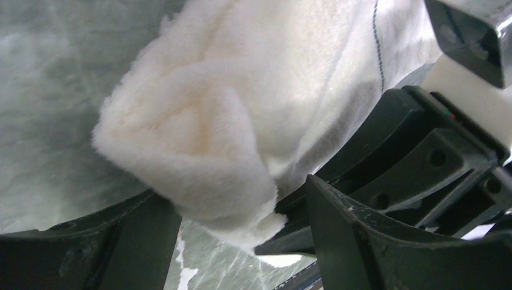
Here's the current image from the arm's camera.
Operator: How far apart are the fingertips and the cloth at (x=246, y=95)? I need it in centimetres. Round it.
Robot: Close to 6 centimetres.
